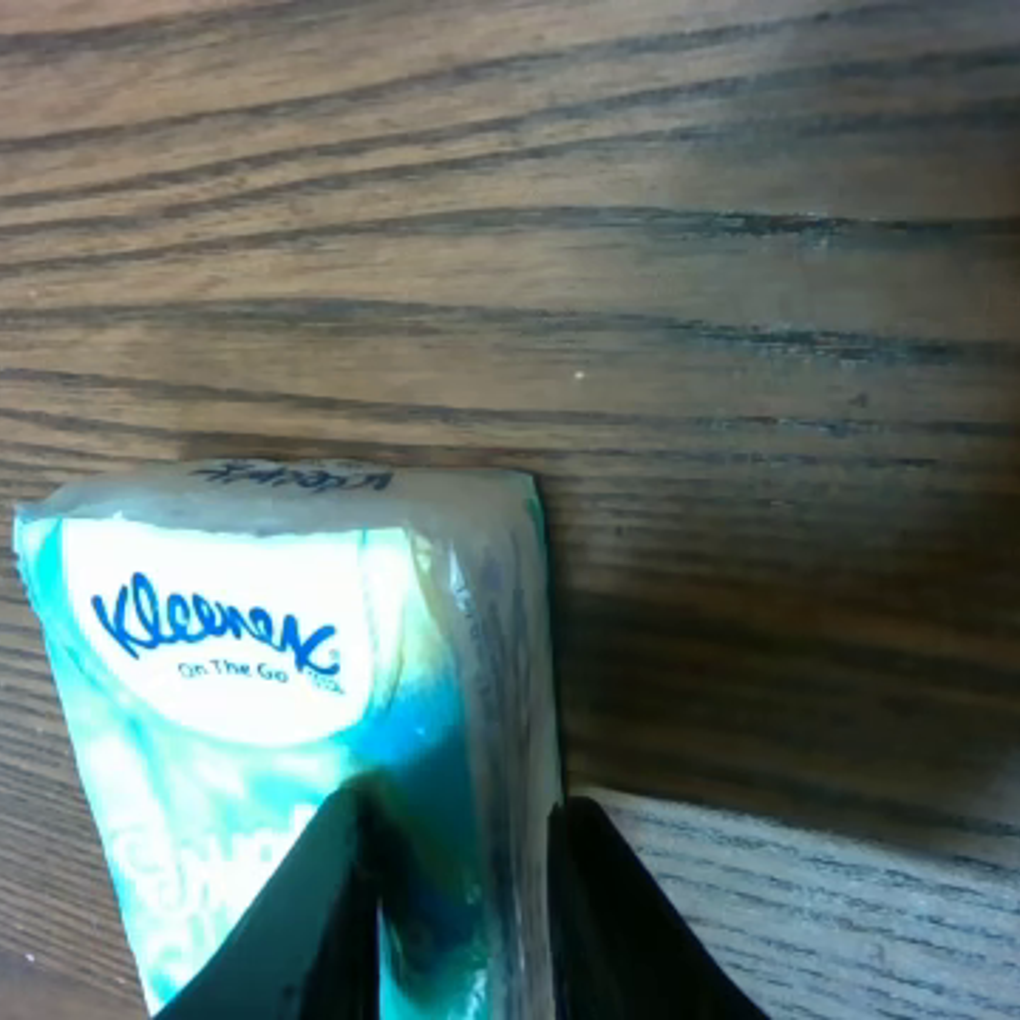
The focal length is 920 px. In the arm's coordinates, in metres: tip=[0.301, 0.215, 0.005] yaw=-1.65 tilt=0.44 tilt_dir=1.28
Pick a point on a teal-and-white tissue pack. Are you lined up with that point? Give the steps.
Teal-and-white tissue pack: at (293, 607)
Where the gripper would land: (489, 843)
Offset right in the image ≈ -0.017 m
Offset up in the image ≈ 0.026 m
Image right, in the arm's axes = (cos(yaw), sin(yaw)) = (cos(-1.65), sin(-1.65)) = (-0.079, -0.997)
Image up, in the arm's axes = (-sin(yaw), cos(yaw)) = (0.997, -0.079)
Move = offset right × image right + offset up × image up = -0.017 × (-0.079, -0.997) + 0.026 × (0.997, -0.079) = (0.027, 0.015) m
Target = tip + move = (0.301, 0.215) + (0.027, 0.015) = (0.328, 0.230) m
Distance to move = √(0.027² + 0.015²) = 0.031 m
Lined up (within 0.02 m)? 0.031 ≥ 0.02, so no
